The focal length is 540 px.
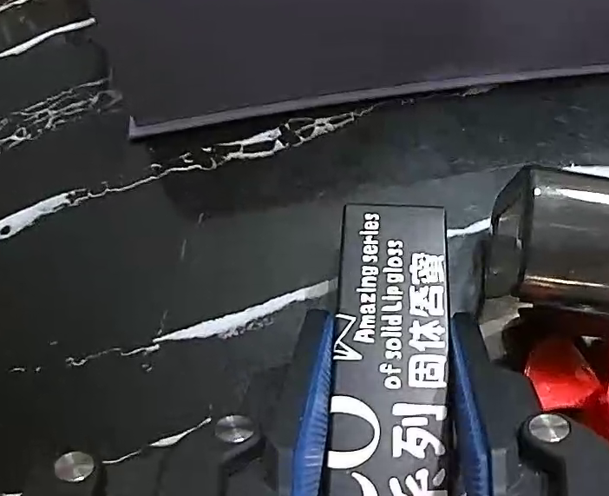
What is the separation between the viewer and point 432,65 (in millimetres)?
166

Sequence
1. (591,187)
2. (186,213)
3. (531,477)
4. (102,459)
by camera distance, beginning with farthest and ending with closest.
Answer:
(186,213), (102,459), (591,187), (531,477)

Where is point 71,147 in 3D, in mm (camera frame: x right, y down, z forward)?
(-83, -33, 173)

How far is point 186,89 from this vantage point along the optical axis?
0.159 m

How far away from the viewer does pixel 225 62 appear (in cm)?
15.2

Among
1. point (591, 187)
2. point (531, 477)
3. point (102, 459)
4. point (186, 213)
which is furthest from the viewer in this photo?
point (186, 213)

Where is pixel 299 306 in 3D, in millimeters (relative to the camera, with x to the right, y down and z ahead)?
(-1, 15, 141)

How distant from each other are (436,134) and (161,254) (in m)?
0.094

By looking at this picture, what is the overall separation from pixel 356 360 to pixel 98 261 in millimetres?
85

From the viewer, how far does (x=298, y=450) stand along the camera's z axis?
0.266ft

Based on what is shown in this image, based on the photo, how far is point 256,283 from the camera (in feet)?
0.477

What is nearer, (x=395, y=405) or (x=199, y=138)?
(x=395, y=405)

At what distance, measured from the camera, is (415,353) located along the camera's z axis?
109mm

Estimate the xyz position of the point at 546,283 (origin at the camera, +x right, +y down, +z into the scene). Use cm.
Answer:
(4.9, 0.8, 10.0)

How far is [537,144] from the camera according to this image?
6.36 inches

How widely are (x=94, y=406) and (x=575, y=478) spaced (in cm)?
11.5

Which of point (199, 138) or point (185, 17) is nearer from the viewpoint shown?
point (185, 17)

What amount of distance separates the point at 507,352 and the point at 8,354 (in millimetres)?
140

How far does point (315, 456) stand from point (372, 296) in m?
0.040

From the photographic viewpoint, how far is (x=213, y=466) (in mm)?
76

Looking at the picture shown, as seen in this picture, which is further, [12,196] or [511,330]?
[12,196]

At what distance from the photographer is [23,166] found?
0.171 meters

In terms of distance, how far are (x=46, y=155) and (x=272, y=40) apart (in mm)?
91
